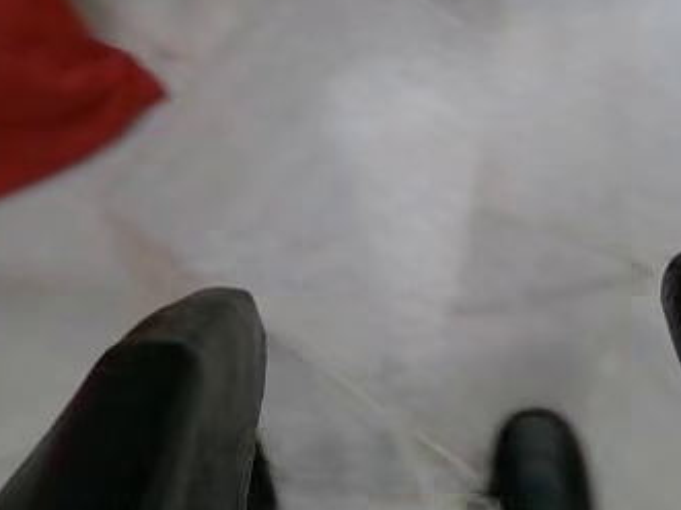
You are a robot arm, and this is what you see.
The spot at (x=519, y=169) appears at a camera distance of 64 cm.
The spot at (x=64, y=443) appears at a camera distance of 7 cm.
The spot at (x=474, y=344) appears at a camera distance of 64 cm.
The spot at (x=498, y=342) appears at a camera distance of 64 cm.
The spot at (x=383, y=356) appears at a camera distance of 66 cm.
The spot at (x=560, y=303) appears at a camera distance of 63 cm.
